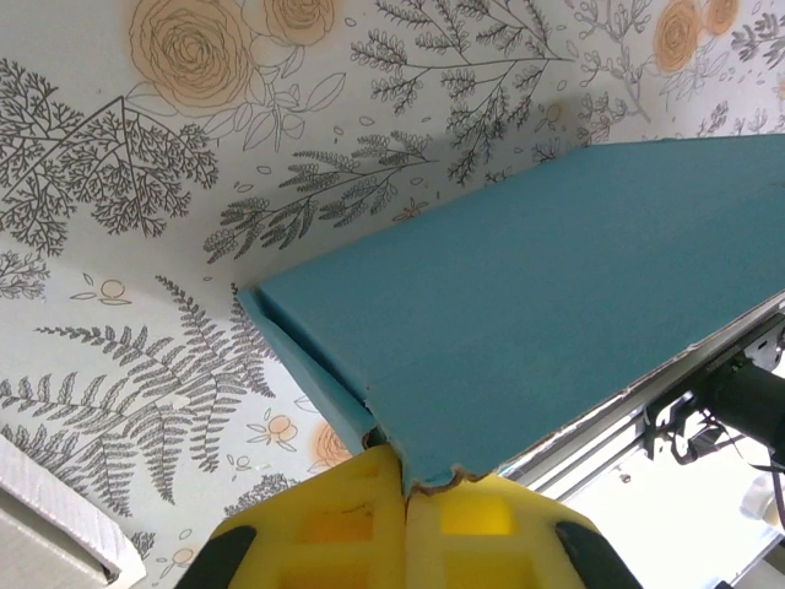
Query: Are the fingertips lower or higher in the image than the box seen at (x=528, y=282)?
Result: lower
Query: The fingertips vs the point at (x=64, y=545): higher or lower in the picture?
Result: higher
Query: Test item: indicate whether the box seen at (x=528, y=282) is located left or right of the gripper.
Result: right
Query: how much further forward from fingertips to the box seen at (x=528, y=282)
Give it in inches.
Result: 2.0
